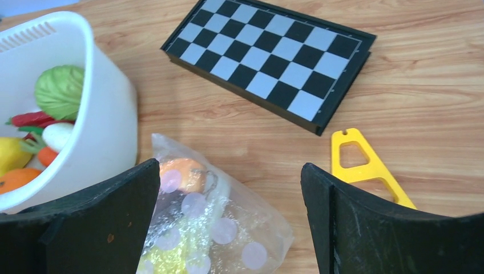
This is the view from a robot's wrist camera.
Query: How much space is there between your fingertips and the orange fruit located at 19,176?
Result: 416 millimeters.
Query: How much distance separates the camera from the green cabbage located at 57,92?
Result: 392 millimeters.
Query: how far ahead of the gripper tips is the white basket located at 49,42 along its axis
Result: 284 millimeters.
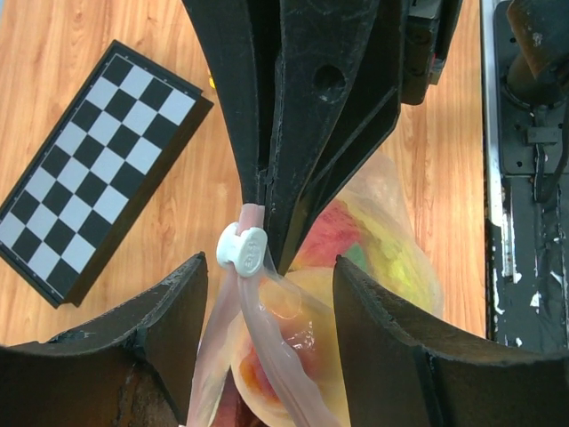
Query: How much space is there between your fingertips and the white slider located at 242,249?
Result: 35 millimeters.
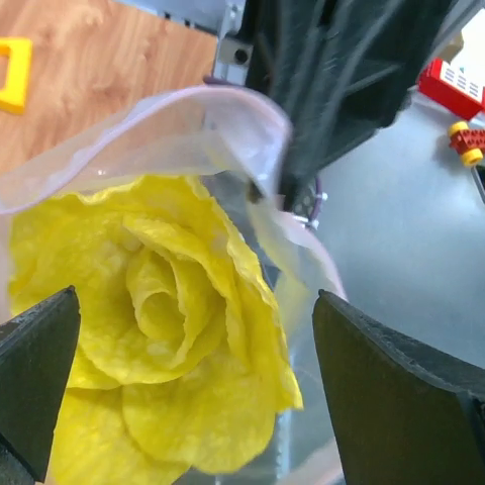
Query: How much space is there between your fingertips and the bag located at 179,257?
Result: 17 millimeters.
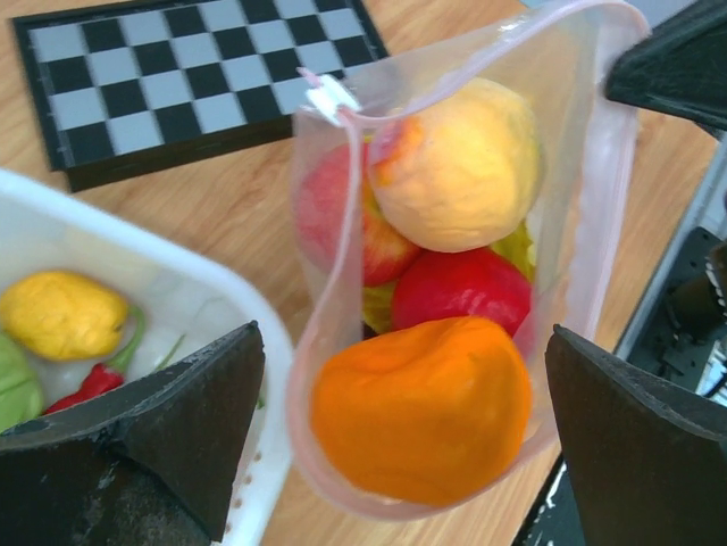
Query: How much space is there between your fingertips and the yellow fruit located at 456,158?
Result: 71 millimeters.
